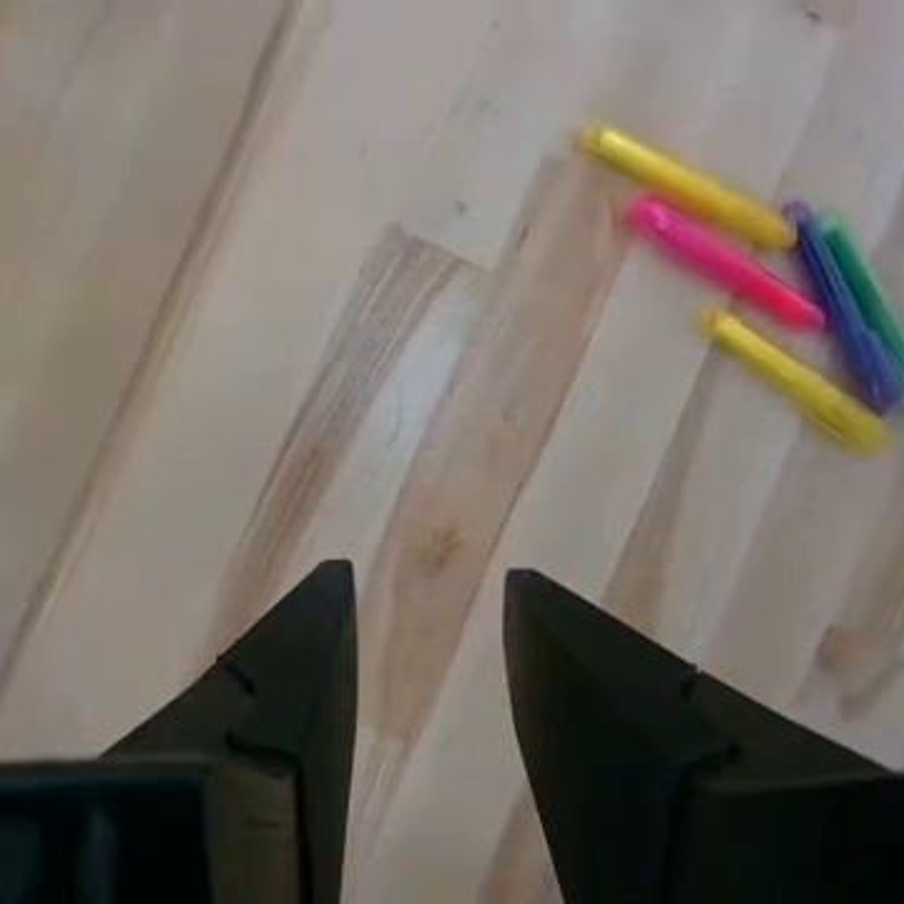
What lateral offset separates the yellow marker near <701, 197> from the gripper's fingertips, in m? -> Right by 0.11 m.
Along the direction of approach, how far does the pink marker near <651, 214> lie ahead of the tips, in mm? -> 208 mm.
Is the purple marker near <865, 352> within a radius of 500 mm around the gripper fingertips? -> Yes.
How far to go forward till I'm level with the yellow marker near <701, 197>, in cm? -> 21 cm.
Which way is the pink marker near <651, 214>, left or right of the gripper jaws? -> Right.
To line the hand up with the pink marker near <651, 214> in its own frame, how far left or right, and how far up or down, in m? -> Right by 0.09 m, up by 0.04 m.
